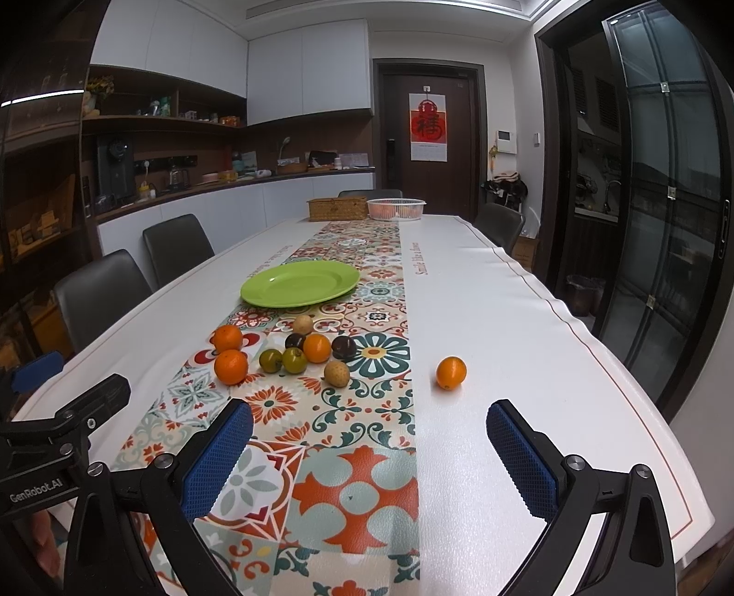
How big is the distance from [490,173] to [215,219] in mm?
2185

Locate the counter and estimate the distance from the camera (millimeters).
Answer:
(505, 322), 390 millimeters

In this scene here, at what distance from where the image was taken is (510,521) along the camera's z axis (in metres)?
0.135

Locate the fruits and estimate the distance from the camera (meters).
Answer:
[293,351], 0.300 meters

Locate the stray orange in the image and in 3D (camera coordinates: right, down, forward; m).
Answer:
[452, 373], at (0.083, 0.073, 0.262)

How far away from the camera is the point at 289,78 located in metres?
1.710

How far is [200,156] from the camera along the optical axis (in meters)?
1.791

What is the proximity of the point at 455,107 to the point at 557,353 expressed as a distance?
2642 mm

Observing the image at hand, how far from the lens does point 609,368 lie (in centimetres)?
26.4

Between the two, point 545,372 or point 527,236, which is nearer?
point 545,372

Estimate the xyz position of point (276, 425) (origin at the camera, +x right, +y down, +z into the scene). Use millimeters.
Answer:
(-84, 116, 235)

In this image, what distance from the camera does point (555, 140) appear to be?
1442 millimetres

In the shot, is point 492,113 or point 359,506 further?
point 492,113

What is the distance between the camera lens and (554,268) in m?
1.829

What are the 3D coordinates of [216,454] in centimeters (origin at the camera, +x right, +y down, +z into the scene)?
(-4.9, 5.0, 7.3)

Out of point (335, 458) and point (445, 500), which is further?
point (335, 458)

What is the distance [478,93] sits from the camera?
1.895 meters

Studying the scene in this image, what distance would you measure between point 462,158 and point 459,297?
2.370m

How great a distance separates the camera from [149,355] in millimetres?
332

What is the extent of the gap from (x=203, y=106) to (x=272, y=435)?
97.78 inches

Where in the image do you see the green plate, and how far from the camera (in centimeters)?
[301, 283], 54.0 centimeters
